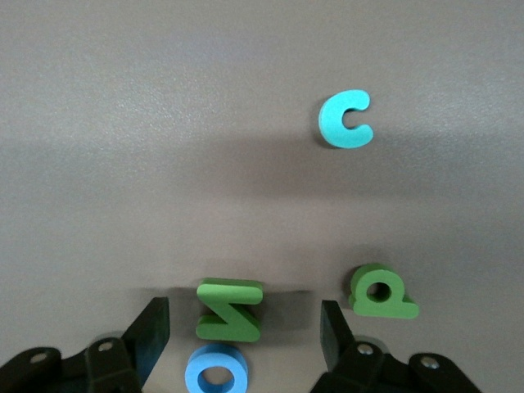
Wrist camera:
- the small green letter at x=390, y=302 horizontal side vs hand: right
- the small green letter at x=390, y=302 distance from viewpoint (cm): 15.3
